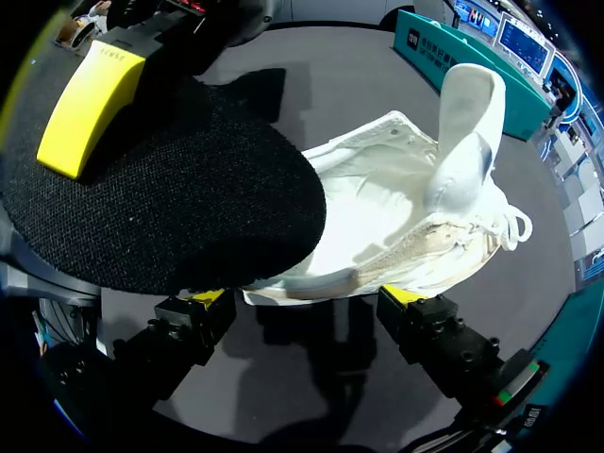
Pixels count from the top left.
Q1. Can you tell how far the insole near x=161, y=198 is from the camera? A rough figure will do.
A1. 4cm.

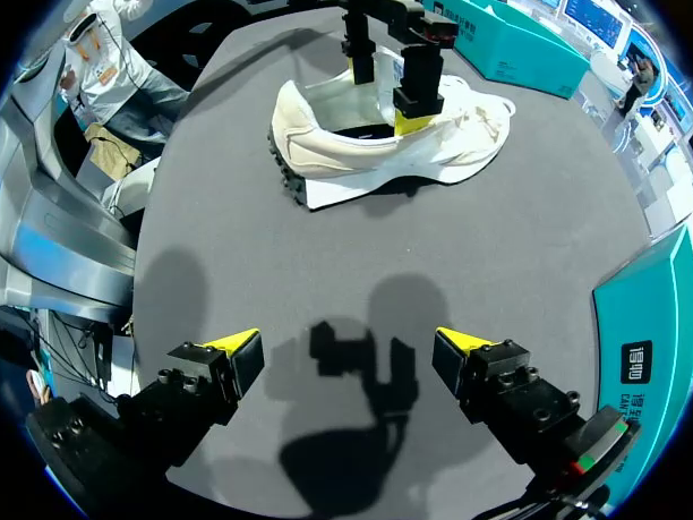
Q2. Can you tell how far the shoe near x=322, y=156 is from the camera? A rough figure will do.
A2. 19cm.

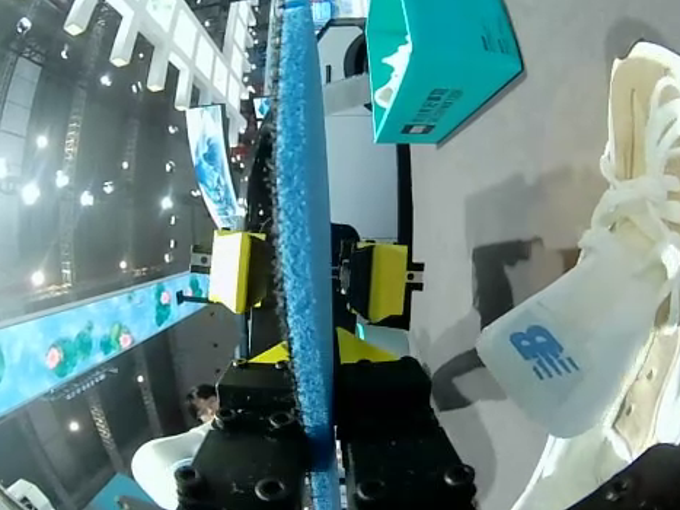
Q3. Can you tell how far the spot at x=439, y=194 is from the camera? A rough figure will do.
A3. 64cm.

